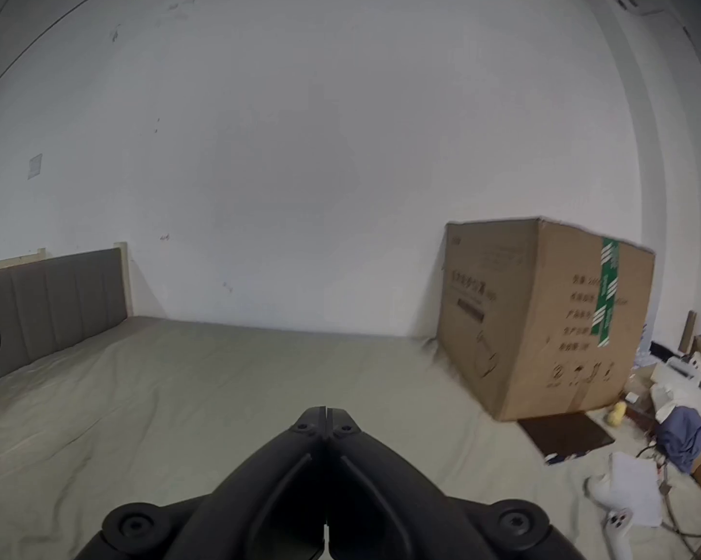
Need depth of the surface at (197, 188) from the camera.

Depth: 104.8 cm.

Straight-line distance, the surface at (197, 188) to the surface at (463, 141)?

Around 116.8 cm, point to point.

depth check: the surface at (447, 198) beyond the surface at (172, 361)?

yes

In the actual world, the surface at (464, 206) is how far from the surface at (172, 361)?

Roughly 124.5 cm.

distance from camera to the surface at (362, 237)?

I'd say 110.4 cm.

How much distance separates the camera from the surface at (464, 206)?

The surface at (464, 206) sits about 108.4 cm away.

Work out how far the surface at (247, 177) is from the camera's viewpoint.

About 105.0 cm from the camera.

